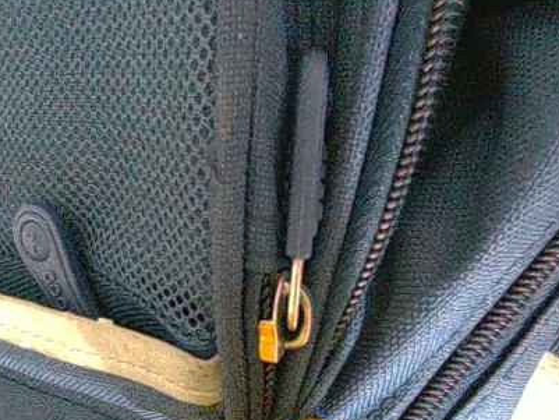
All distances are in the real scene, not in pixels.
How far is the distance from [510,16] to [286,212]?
4.9 cm

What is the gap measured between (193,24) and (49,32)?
33 millimetres

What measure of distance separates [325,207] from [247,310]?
0.021m

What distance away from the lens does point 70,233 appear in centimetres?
10.3

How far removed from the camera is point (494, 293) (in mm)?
97

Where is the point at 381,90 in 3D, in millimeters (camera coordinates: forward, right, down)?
(83, 15, -18)

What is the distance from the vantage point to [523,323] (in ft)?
0.347

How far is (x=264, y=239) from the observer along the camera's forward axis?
3.39 inches

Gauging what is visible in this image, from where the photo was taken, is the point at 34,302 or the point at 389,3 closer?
the point at 389,3

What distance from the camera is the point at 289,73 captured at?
83 mm

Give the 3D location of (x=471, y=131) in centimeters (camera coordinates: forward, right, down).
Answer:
(9.5, 3.2, -1.3)

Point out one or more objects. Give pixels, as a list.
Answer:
- mesh pocket (18, 84)

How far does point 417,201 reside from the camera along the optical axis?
0.097 meters

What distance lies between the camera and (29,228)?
103 millimetres

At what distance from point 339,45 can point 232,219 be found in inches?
1.19

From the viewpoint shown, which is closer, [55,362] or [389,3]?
[389,3]

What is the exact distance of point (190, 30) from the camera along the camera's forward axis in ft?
0.273
